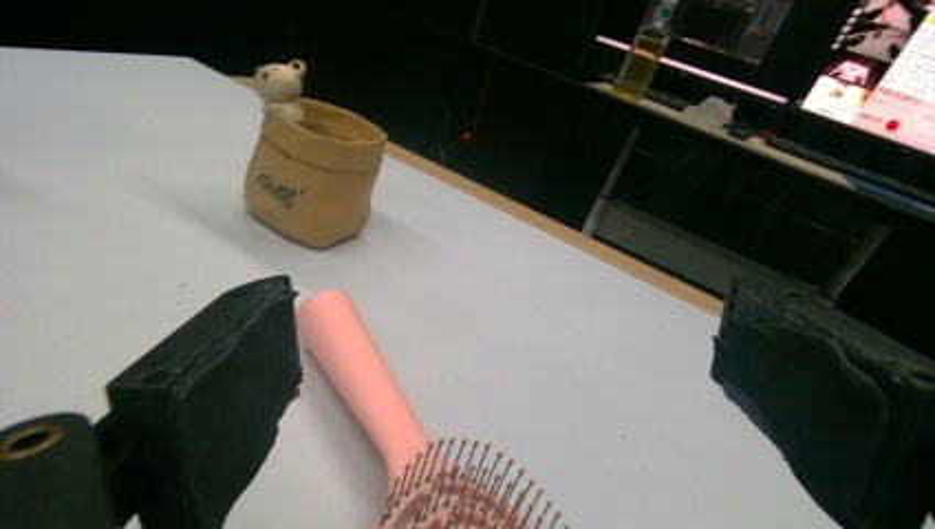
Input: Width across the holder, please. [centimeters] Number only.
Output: 7.7
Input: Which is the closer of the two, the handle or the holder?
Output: handle
